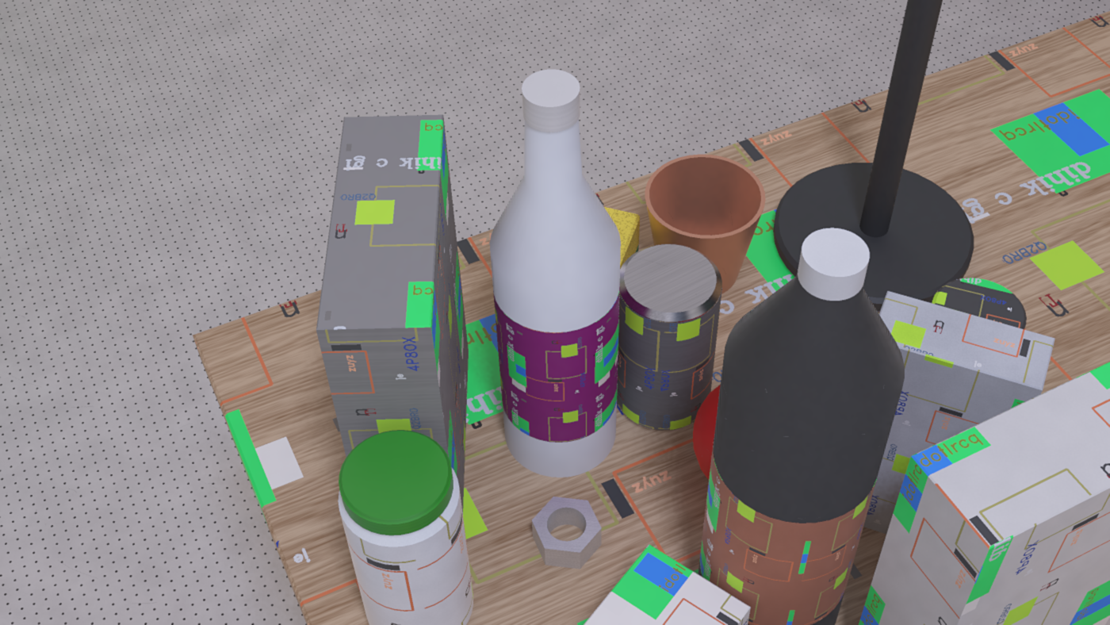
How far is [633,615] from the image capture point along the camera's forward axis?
0.76m

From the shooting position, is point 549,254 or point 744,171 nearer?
point 549,254

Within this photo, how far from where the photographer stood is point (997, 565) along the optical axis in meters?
0.65

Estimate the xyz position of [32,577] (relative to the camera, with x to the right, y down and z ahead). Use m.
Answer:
(-0.629, 0.318, 1.641)

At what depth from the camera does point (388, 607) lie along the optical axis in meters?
0.78

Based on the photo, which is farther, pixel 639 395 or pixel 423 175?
pixel 639 395

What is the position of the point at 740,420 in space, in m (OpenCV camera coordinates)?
(0.090, 0.053, 0.666)

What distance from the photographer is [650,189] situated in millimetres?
975

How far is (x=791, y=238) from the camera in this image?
1026 mm

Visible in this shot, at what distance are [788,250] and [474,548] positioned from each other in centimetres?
33.4

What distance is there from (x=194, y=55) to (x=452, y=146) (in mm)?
503

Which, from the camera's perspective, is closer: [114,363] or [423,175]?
[423,175]

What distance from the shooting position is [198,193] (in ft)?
6.79

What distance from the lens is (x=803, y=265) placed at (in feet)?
2.00

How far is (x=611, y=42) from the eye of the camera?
2289 millimetres

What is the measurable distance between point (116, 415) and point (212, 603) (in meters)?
0.33

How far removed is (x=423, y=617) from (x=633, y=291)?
235 millimetres

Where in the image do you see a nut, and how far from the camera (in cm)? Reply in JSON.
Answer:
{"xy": [564, 515], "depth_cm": 87.4}
